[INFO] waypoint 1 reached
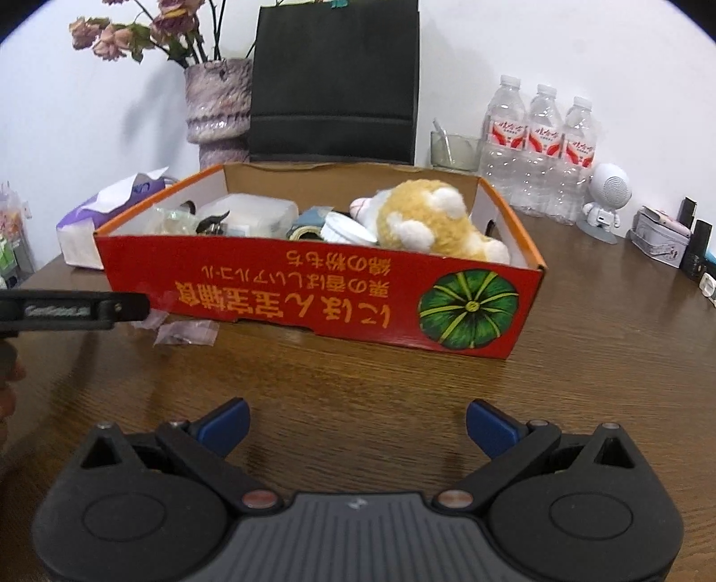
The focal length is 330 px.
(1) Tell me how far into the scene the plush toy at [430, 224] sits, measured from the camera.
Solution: 19.3 centimetres
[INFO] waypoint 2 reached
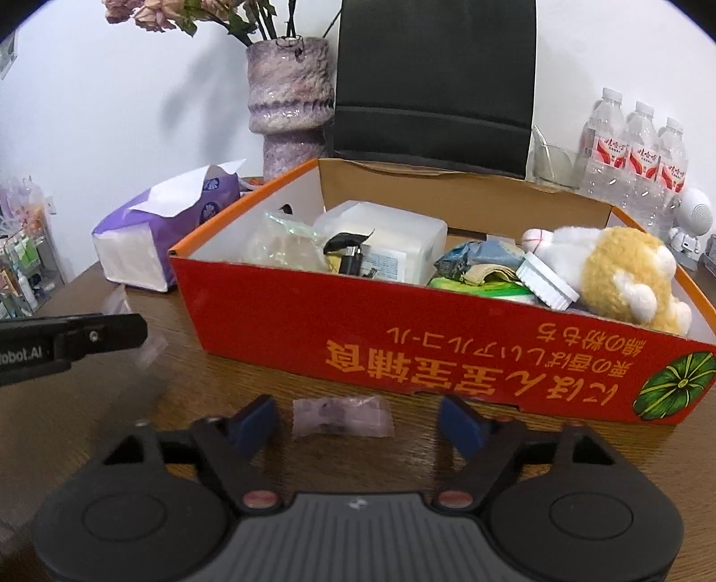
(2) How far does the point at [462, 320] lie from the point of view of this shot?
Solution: 13.0 centimetres
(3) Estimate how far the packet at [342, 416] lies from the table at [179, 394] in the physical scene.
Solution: 9.8 centimetres
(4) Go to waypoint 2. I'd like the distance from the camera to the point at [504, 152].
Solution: 34.7 centimetres
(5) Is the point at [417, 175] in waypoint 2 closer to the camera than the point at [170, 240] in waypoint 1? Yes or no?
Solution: No
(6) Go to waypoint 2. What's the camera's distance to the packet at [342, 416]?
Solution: 15.7 centimetres
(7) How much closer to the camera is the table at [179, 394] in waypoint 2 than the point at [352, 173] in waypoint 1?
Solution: 19.0 centimetres
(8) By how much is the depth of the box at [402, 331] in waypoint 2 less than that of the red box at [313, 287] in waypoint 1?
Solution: 5.5 centimetres
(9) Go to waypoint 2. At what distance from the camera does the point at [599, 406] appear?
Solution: 14.2 centimetres
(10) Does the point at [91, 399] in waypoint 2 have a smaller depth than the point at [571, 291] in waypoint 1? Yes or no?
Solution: Yes
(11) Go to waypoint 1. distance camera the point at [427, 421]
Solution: 17.2 centimetres
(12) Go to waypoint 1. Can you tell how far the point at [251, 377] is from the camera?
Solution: 19.2 centimetres
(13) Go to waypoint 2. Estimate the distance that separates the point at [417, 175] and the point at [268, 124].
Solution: 25.0 centimetres
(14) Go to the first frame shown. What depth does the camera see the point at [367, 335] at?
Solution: 21.4 centimetres
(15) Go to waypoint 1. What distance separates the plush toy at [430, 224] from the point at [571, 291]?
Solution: 20.5 centimetres
